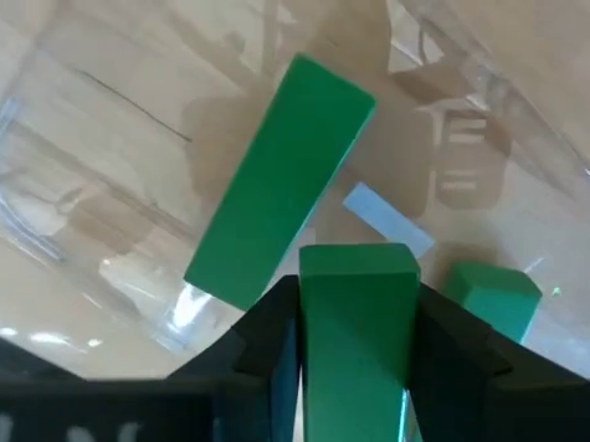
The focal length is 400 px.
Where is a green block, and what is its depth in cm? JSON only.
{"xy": [319, 112], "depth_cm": 10.3}
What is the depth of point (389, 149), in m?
0.121
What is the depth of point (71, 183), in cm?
13.6
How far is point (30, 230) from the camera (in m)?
0.145
